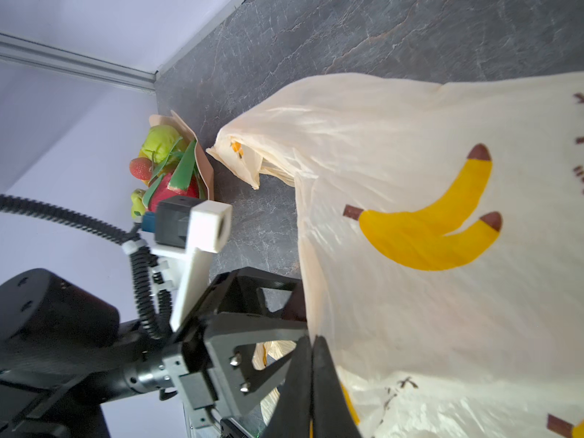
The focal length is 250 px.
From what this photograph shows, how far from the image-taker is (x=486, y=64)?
7.01 inches

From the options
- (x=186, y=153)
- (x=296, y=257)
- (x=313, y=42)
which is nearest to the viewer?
(x=313, y=42)

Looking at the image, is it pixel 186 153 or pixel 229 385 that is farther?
pixel 186 153

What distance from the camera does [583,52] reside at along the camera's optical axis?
144mm

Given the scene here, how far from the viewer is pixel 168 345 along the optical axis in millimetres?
171

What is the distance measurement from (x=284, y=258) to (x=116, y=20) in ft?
1.580

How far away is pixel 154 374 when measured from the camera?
19.4 cm

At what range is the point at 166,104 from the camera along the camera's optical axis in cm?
56.9

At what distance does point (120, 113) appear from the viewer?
2.008ft

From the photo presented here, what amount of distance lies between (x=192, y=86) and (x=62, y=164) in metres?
0.323

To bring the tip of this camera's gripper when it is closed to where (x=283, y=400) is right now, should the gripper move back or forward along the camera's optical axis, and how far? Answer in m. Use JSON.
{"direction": "back", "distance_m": 0.030}

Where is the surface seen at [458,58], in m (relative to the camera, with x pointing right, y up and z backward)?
(0.138, 0.124, -0.190)

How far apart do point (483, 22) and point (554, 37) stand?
0.048 m

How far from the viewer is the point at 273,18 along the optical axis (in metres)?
0.320

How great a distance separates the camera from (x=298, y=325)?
0.176 meters

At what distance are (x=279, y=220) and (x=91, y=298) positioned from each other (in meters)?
0.222

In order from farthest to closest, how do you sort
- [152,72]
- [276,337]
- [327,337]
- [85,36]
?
1. [152,72]
2. [85,36]
3. [276,337]
4. [327,337]

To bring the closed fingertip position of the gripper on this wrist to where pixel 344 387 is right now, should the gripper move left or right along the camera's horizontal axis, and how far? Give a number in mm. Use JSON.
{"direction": "right", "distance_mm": 26}

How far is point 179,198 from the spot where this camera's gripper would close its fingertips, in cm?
13.7

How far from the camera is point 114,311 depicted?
0.204 meters

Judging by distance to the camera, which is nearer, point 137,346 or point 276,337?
point 276,337

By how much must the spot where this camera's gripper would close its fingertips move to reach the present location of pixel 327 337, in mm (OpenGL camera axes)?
(16, -19, -52)

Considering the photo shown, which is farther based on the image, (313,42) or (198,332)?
(313,42)

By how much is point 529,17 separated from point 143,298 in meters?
0.328

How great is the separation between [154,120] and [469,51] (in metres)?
0.477

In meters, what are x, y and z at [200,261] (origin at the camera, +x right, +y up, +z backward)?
(-0.065, -0.028, -0.186)

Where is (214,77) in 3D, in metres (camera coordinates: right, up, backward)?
(-0.131, 0.229, -0.428)
